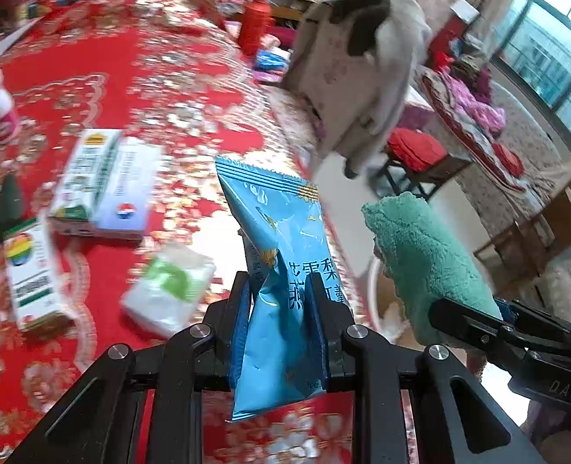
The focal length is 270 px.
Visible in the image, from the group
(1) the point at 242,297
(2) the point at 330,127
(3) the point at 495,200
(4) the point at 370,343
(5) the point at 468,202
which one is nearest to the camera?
(4) the point at 370,343

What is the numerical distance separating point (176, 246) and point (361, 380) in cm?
19.4

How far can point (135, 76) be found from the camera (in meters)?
0.35

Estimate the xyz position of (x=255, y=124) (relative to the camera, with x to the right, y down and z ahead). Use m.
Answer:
(-0.042, -0.153, 0.364)

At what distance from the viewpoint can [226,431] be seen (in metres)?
0.17

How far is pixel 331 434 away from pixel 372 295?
0.19m

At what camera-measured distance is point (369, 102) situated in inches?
25.59

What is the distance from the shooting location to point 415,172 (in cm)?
129.7

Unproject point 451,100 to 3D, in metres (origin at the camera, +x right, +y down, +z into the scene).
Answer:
(1.474, -1.123, 1.853)

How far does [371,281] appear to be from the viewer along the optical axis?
342mm

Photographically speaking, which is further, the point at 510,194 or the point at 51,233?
the point at 510,194

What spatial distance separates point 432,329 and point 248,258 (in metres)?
0.11

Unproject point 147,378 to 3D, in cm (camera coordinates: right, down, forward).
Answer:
(-3.9, 4.3, 6.3)

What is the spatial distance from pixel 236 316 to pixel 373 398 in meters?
0.05

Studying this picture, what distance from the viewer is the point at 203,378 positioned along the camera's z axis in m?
0.07

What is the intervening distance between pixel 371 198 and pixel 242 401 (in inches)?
59.69

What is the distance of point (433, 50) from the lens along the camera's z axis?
225.2cm

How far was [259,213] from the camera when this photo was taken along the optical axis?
114 mm

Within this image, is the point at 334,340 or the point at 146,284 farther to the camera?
the point at 146,284

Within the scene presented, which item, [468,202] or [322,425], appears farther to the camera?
[468,202]

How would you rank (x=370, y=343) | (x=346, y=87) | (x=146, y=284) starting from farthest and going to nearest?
(x=346, y=87), (x=146, y=284), (x=370, y=343)

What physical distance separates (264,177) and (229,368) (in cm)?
8.7

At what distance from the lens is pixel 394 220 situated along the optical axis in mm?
172
